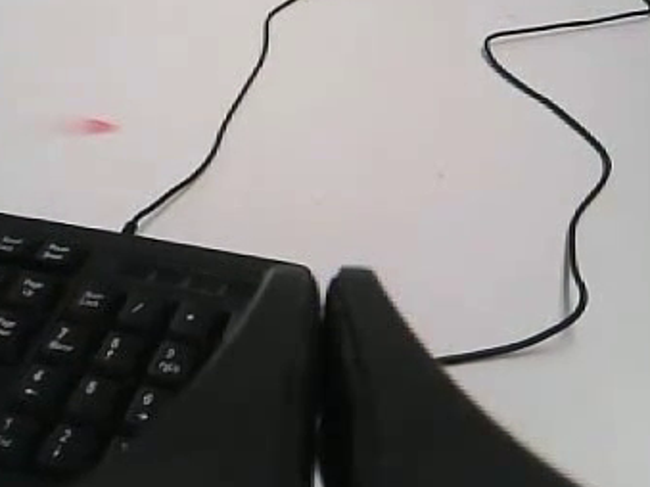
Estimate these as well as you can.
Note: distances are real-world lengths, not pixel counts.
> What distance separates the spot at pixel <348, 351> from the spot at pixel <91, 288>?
10.4 inches
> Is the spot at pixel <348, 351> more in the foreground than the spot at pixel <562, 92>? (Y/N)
Y
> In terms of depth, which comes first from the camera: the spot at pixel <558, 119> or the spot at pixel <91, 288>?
the spot at pixel <91, 288>
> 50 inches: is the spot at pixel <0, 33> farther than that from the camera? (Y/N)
N
